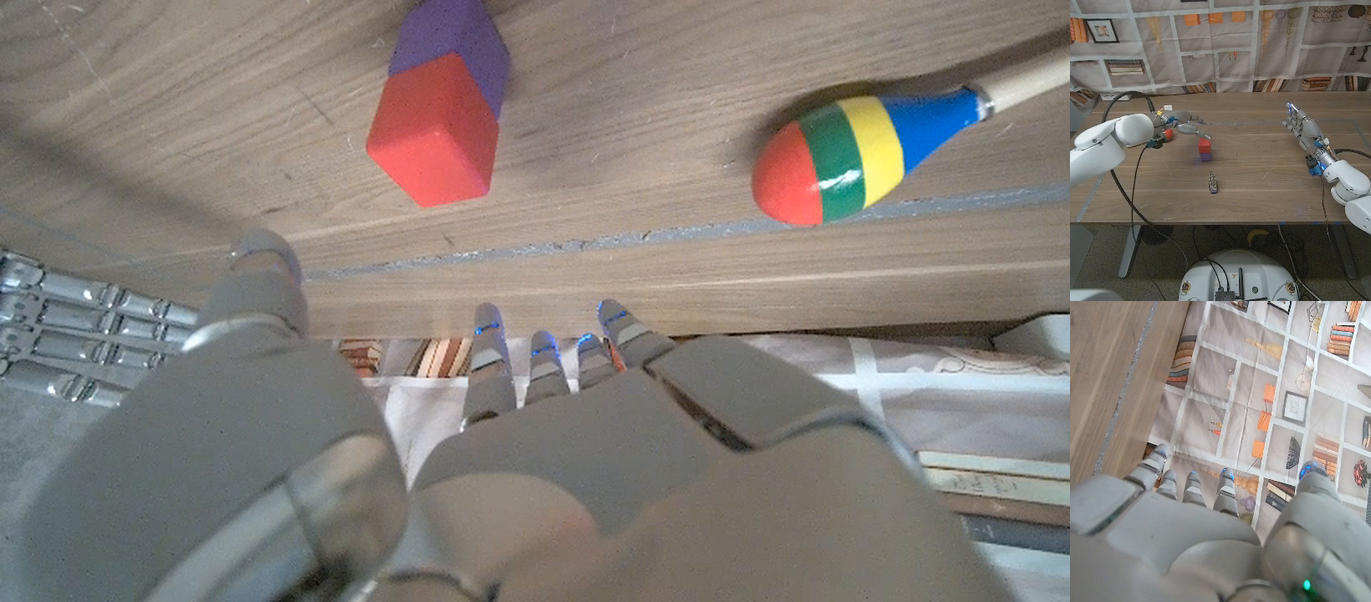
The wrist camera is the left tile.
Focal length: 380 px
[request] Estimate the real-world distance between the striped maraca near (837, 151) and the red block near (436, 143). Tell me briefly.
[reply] Between the striped maraca near (837, 151) and the red block near (436, 143), the distance is 190 millimeters.
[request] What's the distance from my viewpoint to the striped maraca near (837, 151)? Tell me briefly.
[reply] The striped maraca near (837, 151) appears at a camera distance of 181 millimeters.
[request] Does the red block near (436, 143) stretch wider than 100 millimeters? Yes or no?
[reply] no
